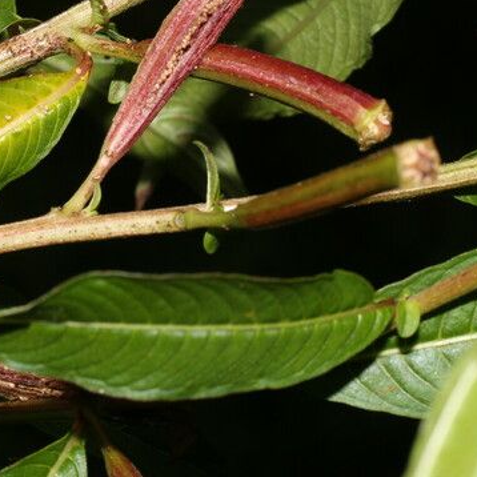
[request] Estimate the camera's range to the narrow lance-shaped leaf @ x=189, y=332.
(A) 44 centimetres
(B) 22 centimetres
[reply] B
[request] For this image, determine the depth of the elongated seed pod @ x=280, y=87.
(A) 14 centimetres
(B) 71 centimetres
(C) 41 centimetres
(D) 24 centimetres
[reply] D
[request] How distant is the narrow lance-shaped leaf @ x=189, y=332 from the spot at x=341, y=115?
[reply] 4 centimetres
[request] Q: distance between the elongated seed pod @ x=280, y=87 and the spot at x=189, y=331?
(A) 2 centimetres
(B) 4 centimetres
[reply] B
